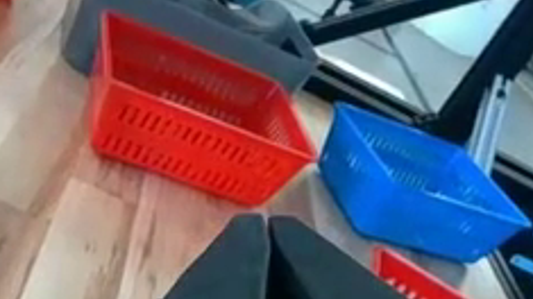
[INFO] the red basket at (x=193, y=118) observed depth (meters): 0.45
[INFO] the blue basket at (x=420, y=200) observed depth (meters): 0.54
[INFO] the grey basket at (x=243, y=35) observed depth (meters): 0.56
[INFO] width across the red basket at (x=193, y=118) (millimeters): 149
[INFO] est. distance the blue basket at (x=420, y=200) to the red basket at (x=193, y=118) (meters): 0.20
